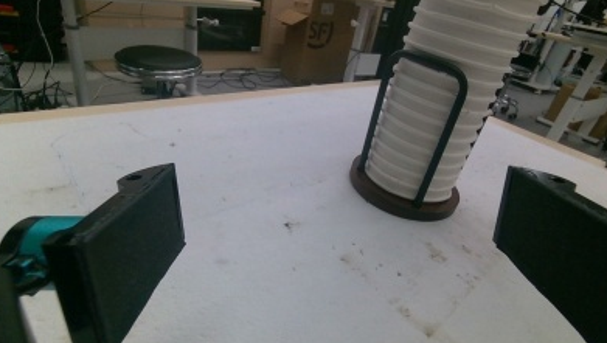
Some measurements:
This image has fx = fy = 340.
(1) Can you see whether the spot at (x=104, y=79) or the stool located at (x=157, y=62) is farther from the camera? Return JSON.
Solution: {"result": "spot at (x=104, y=79)"}
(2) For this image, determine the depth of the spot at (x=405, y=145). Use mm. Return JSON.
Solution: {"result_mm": 280}
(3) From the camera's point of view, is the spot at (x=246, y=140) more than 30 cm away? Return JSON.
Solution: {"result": true}
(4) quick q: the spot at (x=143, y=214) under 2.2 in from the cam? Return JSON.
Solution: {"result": false}
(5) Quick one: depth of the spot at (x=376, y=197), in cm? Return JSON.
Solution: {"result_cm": 30.0}
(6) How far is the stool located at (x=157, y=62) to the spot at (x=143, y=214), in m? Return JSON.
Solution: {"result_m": 1.378}
